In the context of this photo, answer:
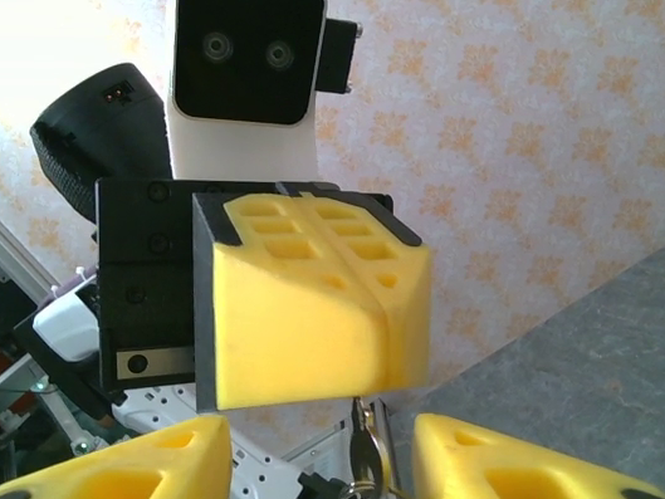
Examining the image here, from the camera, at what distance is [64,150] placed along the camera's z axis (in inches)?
7.99

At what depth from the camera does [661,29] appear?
2.122ft

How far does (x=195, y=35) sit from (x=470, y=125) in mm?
600

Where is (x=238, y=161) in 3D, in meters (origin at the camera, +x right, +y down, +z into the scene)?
(-0.031, -0.029, 0.159)

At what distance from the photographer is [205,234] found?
0.108 metres

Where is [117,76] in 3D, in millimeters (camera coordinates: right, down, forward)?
(-91, -74, 205)

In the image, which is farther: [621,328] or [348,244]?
[621,328]

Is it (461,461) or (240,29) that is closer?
(461,461)

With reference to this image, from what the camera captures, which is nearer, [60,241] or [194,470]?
[194,470]

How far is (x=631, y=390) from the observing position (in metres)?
0.516

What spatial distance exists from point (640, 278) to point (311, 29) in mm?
656

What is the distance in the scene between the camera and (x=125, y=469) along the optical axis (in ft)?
0.232

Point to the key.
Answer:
(363, 439)

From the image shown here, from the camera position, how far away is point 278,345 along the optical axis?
9.2 cm

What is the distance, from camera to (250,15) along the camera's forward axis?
5.44 inches

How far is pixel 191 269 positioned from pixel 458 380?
0.634 meters

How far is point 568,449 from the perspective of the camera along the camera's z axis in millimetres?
504

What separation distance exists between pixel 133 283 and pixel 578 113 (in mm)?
692
